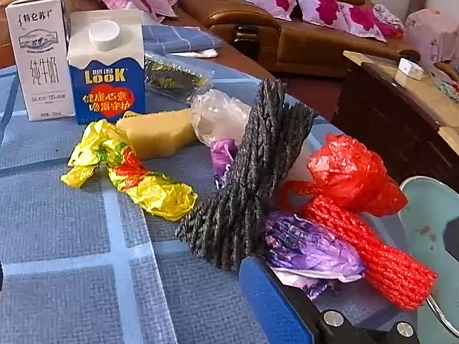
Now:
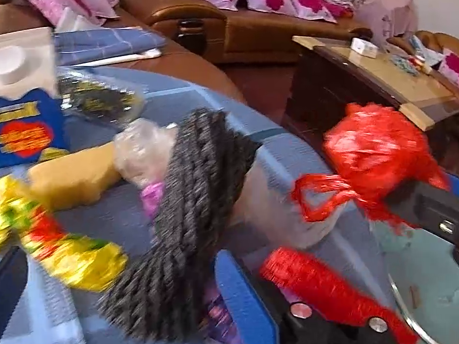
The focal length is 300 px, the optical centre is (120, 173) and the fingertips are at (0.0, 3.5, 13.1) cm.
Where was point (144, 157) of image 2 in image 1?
[217, 115]
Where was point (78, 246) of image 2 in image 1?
[159, 181]
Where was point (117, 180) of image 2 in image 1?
[189, 139]
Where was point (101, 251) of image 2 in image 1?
[178, 187]
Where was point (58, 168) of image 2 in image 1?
[141, 122]
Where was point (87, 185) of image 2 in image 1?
[166, 138]
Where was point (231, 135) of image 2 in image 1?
[290, 105]
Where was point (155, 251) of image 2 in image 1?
[222, 189]
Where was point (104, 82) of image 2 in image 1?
[177, 64]
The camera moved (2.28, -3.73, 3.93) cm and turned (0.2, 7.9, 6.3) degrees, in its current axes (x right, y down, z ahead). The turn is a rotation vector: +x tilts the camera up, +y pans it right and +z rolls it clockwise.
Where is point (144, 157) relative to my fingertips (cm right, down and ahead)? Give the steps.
Match in image 1: (217, 115)
Lens distortion: small
With the camera's turn undone = (217, 115) rotated by (-0.2, -7.9, -6.3) degrees = (166, 110)
Parallax in y = 110 - 157 = -47 px
Pixels from centre = 110 - 173 = -63 px
Depth = (focal length * move down - pixels from centre * move ahead) / parallax = (300 * (-3.73) - (-63) * 3.93) / (-47) = (-1119 - (-247.59)) / (-47) = -871.41 / (-47) = 18.5 cm
Right of the camera = (x - centre x) * depth / focal length = (144 - 120) * 18.5 / 300 = 1.5 cm
Down from the camera = (y - centre y) * depth / focal length = (157 - 173) * 18.5 / 300 = -1.0 cm
Offset = (right, down, depth) - fingertips = (1.5, -1.0, 18.5) - (0.0, 3.5, 13.1) = (1.5, -4.5, 5.4) cm
Between the fingers? no
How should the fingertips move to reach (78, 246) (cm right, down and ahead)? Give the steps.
Match in image 1: (159, 181)
Lens distortion: small
With the camera's turn undone = (159, 181) rotated by (-0.2, -7.9, -6.3) degrees = (118, 180)
Parallax in y = 180 - 246 = -66 px
Pixels from centre = 180 - 173 = 7 px
Depth = (focal length * move down - pixels from centre * move ahead) / parallax = (300 * (-3.73) - 7 * 3.93) / (-66) = (-1119 - 27.51) / (-66) = -1146.51 / (-66) = 17.4 cm
Right of the camera: about -2.5 cm
Down from the camera: about 4.4 cm
Offset = (right, down, depth) - fingertips = (-2.5, 4.4, 17.4) - (0.0, 3.5, 13.1) = (-2.5, 0.9, 4.3) cm
Between the fingers? no
